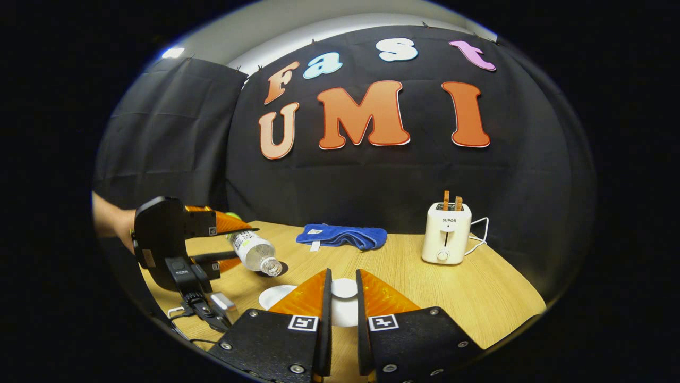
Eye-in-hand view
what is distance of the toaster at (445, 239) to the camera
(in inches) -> 13.1
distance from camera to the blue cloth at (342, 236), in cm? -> 58.2
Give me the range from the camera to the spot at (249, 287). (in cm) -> 29.7
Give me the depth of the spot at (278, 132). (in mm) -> 785
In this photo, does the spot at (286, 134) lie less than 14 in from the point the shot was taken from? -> no
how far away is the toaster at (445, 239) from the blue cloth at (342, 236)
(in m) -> 0.349
